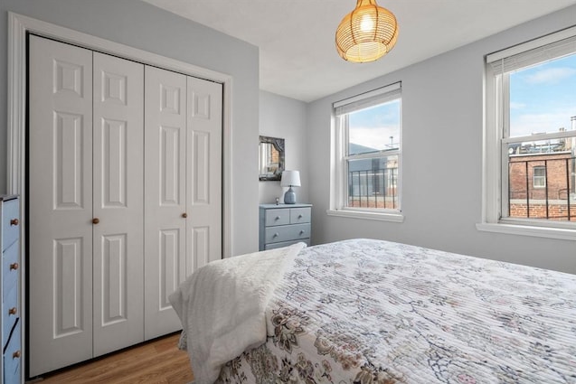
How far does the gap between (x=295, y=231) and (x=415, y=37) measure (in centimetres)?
245

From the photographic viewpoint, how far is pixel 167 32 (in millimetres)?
2153

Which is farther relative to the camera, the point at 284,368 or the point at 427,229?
the point at 427,229

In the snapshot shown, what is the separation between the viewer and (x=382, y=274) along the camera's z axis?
4.50 feet

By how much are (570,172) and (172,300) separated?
10.0 feet

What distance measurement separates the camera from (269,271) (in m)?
1.31

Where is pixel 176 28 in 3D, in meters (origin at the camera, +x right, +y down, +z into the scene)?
(-0.88, -1.29, 2.19)

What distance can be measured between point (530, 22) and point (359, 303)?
2.75 metres

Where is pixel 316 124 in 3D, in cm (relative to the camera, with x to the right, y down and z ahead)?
(44, -103, 423)

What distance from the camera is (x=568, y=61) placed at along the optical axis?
220 centimetres

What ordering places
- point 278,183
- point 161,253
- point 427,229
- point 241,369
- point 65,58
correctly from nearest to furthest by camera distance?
point 241,369
point 65,58
point 161,253
point 427,229
point 278,183

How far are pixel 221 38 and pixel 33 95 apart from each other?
1453mm

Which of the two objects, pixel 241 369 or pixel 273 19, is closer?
pixel 241 369

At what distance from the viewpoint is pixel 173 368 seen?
1792 millimetres

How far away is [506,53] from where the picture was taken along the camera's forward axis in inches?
94.0

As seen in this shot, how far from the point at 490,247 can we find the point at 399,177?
1164mm

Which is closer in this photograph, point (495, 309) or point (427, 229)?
point (495, 309)

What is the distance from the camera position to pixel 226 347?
1.03 meters

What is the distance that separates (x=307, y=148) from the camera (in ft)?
14.3

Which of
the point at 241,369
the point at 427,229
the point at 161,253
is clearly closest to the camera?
the point at 241,369

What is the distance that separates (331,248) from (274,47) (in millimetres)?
1994

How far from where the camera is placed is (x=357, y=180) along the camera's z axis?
12.8ft

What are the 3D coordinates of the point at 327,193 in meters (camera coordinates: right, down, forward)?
(0.58, 0.03, 4.06)
